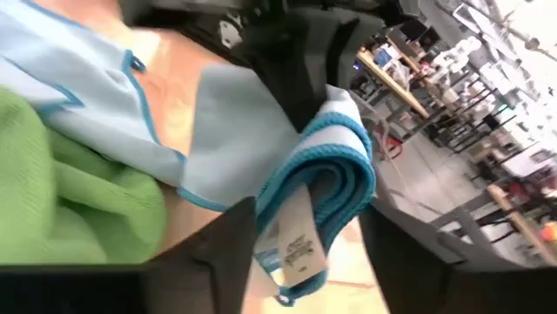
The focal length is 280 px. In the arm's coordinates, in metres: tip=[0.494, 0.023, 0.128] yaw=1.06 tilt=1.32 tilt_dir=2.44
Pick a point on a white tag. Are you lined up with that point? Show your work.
White tag: at (296, 249)
Going straight down, the gripper lands at: (307, 206)
Gap right in the picture ≈ 0.000 m
Gap up in the picture ≈ -0.016 m
Picture right, in the arm's axes = (cos(yaw), sin(yaw)) = (cos(1.06), sin(1.06)) = (0.489, 0.872)
Picture up, in the arm's axes = (-sin(yaw), cos(yaw)) = (-0.872, 0.489)
Move = gap right × picture right + gap up × picture up = 0.000 × (0.489, 0.872) + (-0.016) × (-0.872, 0.489) = (0.014, -0.008) m
Goal = tip + move = (0.494, 0.023) + (0.014, -0.008) = (0.508, 0.015) m
Distance to move = √(0.014² + (-0.008)²) = 0.016 m
Lined up (within 0.02 m)? 0.016 < 0.02, so yes
